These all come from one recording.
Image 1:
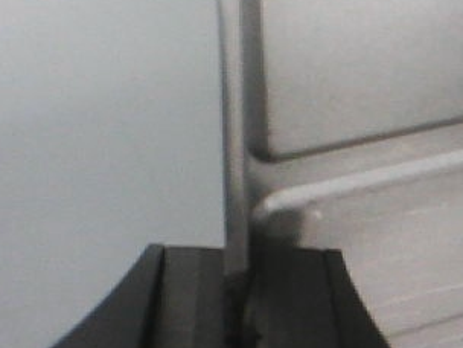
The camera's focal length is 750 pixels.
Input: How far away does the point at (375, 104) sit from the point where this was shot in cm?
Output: 15.1
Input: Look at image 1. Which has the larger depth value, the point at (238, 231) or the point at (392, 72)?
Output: point at (392, 72)
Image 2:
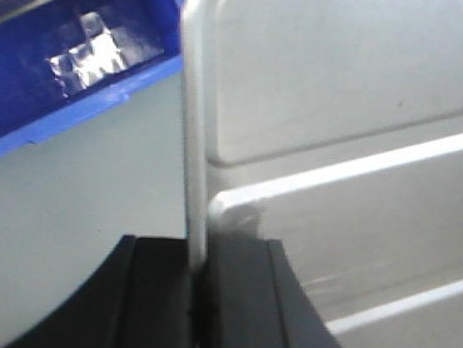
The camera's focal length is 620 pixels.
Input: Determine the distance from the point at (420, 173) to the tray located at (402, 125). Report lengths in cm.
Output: 1.4
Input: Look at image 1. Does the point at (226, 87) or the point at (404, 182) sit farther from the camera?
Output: point at (404, 182)
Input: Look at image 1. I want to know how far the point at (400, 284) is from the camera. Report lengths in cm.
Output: 17.8
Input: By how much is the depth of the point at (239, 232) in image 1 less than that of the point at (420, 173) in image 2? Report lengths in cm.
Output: 3.6
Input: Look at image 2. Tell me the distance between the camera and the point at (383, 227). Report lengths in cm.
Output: 15.3
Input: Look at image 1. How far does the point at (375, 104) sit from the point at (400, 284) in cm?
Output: 4.9
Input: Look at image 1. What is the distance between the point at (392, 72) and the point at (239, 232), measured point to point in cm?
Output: 5.6
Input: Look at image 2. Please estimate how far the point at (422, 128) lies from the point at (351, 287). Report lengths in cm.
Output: 4.3
